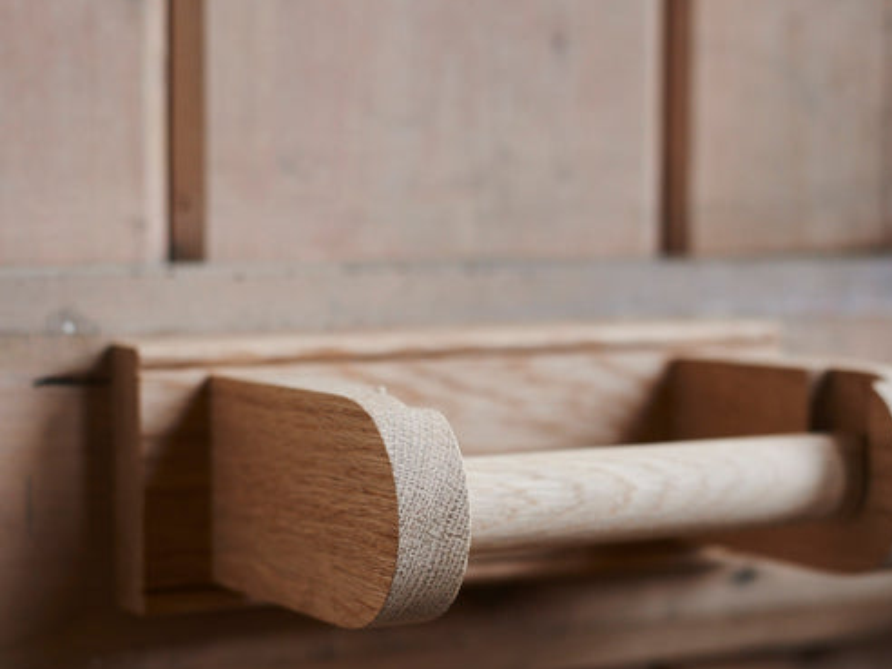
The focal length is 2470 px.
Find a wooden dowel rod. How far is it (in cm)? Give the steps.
Position in the image: (655, 490)
Endpoints: (470, 508), (854, 472)
Apparent span = √((854 - 470)² + (508 - 472)²) = 386 px
Actual span ≈ 9.3 cm
Distance = focal length · actual span / apparent span = 2470 · 9.3 / 386 = 59.5 cm
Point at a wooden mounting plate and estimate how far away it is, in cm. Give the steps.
Position in the image: (417, 370)
Endpoints: (118, 474), (776, 343)
Apparent span = √((776 - 118)² + (474 - 343)²) = 671 px
Actual span ≈ 17.4 cm
Distance = focal length · actual span / apparent span = 2470 · 17.4 / 671 = 64.1 cm
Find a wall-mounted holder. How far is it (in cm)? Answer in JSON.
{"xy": [504, 463], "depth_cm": 58.1}
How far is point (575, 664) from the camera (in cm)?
69.5
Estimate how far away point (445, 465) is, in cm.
55.4
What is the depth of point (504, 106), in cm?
68.4
